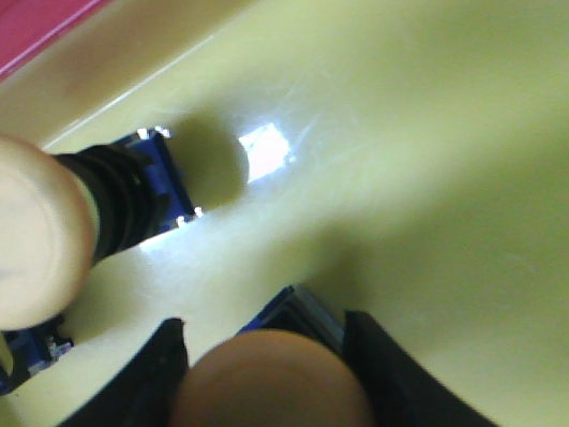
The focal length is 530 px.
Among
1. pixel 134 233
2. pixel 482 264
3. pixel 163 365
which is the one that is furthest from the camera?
pixel 482 264

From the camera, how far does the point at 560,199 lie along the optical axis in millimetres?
153

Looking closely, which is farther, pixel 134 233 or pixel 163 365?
pixel 134 233

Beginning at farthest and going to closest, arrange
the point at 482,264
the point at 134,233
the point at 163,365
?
the point at 482,264 > the point at 134,233 > the point at 163,365

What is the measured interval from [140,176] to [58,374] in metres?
0.094

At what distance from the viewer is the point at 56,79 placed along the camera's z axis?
0.492ft

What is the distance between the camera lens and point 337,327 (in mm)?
163

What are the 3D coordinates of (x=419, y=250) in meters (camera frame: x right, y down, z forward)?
(0.041, 0.011, 0.162)

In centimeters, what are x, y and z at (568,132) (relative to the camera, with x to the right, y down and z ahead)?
(7.8, -2.2, 15.0)

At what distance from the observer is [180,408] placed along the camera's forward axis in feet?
0.297

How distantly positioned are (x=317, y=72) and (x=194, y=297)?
83mm

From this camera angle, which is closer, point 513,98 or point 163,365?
point 163,365

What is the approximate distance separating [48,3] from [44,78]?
0.069ft

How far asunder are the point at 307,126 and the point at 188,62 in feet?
0.138

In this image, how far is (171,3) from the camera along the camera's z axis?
0.474ft

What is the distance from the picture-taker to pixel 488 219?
15.7 centimetres

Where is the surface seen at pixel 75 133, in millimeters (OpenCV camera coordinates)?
(-69, -26, 172)

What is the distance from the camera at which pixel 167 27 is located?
0.500ft

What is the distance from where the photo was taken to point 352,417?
0.295 feet

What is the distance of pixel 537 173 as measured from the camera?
153 millimetres

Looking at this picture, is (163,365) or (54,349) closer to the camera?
(163,365)

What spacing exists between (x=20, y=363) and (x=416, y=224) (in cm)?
12.4

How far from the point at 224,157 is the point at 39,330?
81 mm
